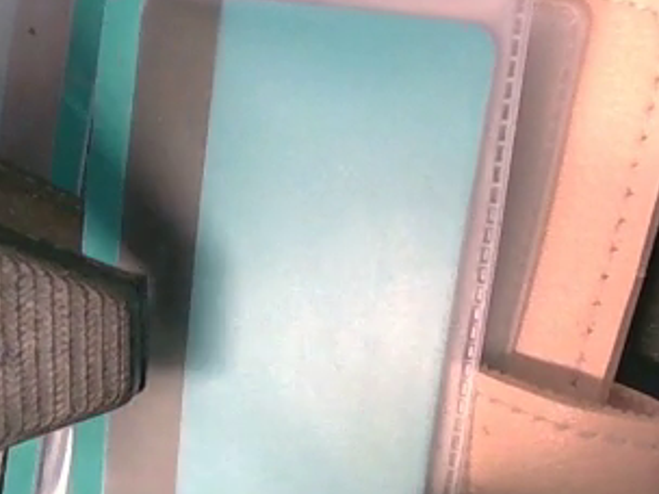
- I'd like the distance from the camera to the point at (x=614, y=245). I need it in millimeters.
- 85 mm.
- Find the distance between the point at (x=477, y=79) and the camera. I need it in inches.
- 3.4 in.
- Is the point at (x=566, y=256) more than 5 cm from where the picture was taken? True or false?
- True.
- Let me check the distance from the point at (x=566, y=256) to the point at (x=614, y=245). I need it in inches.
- 0.2 in.
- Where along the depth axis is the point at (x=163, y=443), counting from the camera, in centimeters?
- 11.1 cm.
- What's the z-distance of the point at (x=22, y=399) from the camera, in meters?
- 0.099 m.
